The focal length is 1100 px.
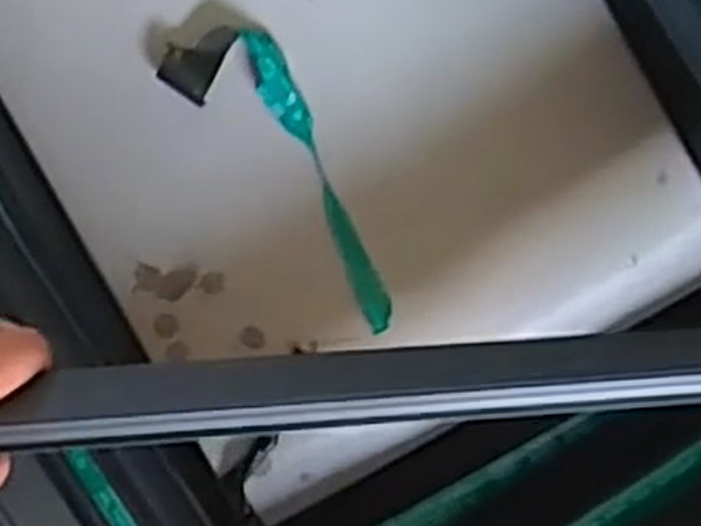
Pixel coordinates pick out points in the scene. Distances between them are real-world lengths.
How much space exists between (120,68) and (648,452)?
1.565ft

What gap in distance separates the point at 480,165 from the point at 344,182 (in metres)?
0.110

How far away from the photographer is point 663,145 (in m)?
0.878

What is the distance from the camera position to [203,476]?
85.5cm

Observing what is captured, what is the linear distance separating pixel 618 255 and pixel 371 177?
0.691 ft

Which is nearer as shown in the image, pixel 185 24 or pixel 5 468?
pixel 5 468

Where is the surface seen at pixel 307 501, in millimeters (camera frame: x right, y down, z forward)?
(-35, 187, 888)

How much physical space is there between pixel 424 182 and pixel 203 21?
0.710 feet

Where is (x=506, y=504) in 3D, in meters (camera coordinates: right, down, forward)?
(0.101, 0.157, 0.742)

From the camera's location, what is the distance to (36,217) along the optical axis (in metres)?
0.790

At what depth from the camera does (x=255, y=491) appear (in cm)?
89.2

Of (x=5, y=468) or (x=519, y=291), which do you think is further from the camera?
(x=519, y=291)

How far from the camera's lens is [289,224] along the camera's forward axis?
2.849 feet

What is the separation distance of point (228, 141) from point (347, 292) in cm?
15.2

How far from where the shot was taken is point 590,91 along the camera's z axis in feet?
2.848

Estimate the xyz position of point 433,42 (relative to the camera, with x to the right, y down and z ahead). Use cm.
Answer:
(6.5, -17.5, 86.0)

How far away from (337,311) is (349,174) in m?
0.110

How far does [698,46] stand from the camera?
76.0 cm

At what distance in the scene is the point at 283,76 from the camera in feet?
2.780

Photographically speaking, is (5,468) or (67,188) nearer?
(5,468)

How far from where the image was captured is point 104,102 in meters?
0.851
